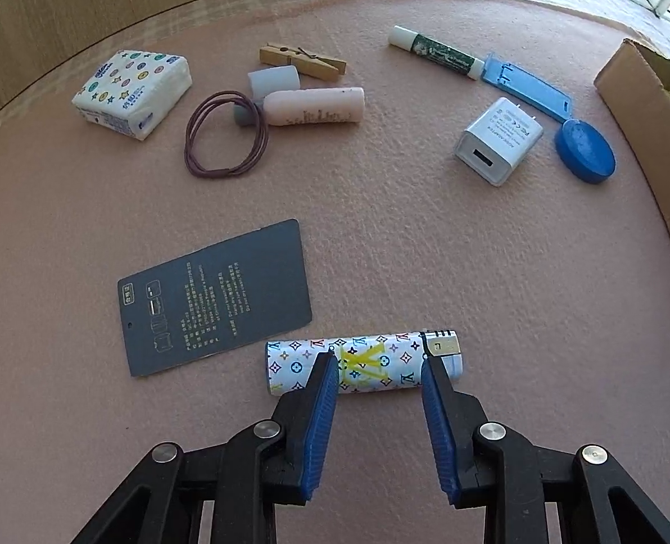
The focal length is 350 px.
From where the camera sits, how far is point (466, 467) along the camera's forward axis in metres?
0.059

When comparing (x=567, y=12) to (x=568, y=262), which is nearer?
(x=568, y=262)

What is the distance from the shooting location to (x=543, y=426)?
0.141m

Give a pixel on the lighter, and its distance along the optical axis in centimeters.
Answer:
(364, 365), 13.9 centimeters

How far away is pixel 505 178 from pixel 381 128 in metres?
0.078

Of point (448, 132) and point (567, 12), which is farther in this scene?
point (567, 12)

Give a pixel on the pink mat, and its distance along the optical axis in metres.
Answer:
[434, 255], 0.168 metres

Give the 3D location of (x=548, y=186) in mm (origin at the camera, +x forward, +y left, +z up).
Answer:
(186, -134, 55)

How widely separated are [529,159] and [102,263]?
10.46 inches

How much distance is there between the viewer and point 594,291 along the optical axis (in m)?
0.164

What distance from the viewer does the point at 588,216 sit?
18.1 cm

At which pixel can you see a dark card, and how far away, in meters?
(215, 298), 0.159 meters

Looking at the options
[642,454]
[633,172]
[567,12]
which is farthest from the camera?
[567,12]

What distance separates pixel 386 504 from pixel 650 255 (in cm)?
24.0

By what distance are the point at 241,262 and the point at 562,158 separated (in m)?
0.215

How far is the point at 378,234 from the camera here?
17.1 cm

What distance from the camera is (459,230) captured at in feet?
0.568

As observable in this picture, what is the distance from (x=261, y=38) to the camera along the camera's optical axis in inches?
8.68

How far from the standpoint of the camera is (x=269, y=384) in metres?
0.136

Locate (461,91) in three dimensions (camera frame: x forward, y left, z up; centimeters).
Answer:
(20.8, -8.5, 12.7)
